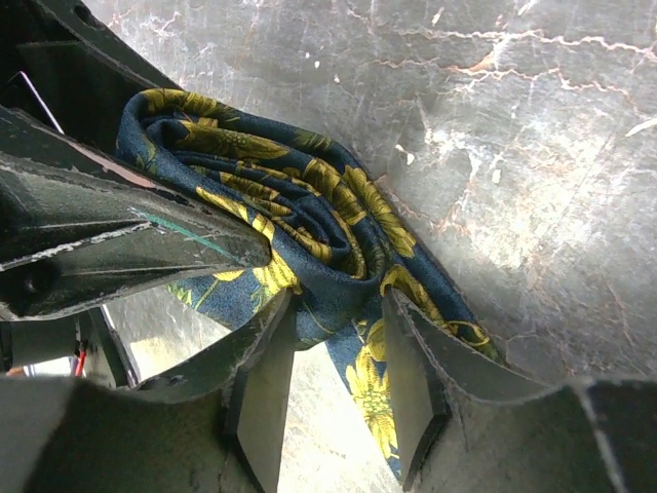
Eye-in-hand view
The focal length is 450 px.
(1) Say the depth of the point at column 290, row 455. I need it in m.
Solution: about 0.213 metres
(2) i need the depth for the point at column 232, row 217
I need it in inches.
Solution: about 5.2 inches
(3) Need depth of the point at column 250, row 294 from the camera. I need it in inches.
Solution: about 5.9 inches
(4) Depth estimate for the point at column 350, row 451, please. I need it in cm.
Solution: about 18.1 centimetres
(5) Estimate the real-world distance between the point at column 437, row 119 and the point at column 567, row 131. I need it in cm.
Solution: about 4.0 centimetres
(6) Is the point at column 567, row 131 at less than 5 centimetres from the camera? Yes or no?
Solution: no
